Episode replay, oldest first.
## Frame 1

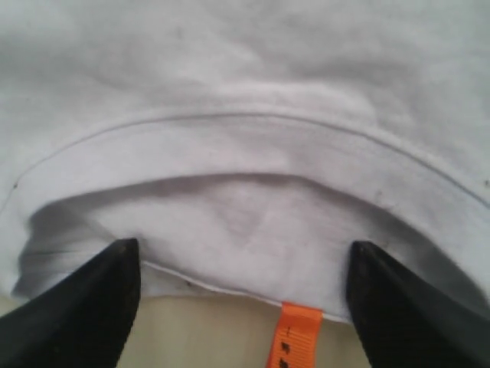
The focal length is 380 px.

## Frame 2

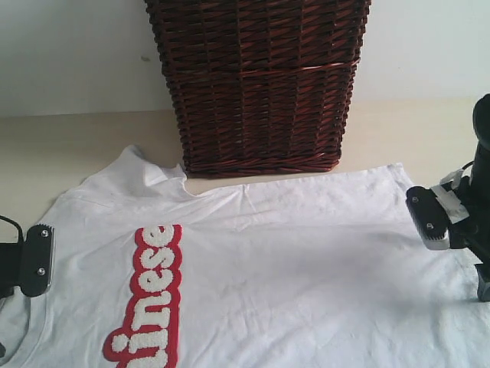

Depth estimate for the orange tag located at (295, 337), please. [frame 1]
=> 0.114 m
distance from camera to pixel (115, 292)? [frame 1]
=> 0.099 m
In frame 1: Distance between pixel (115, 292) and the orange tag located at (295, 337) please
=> 0.054 m
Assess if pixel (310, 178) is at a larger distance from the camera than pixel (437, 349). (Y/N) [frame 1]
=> Y
